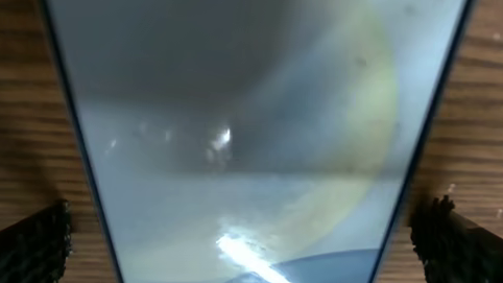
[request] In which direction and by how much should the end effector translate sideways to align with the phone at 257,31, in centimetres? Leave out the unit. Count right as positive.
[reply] +0.6
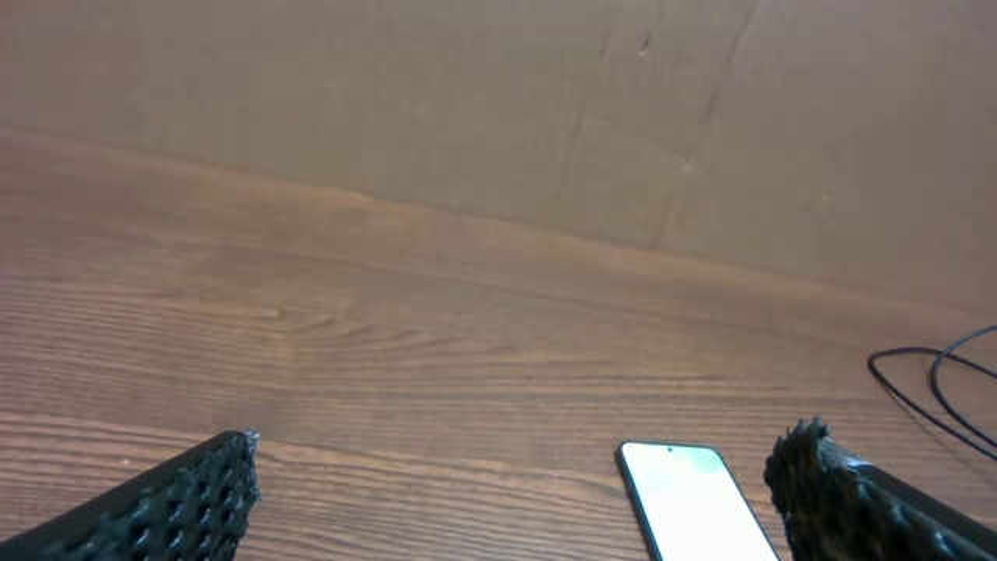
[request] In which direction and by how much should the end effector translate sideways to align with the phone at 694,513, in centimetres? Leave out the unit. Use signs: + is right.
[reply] +11.7
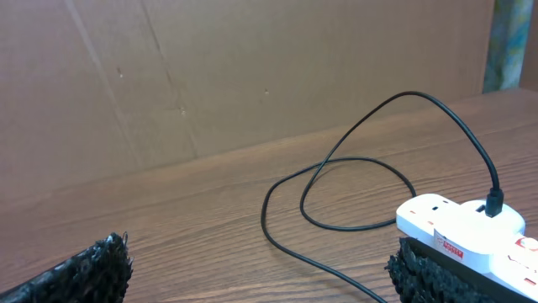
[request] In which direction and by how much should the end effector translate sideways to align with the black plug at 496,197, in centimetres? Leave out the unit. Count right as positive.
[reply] +19.8
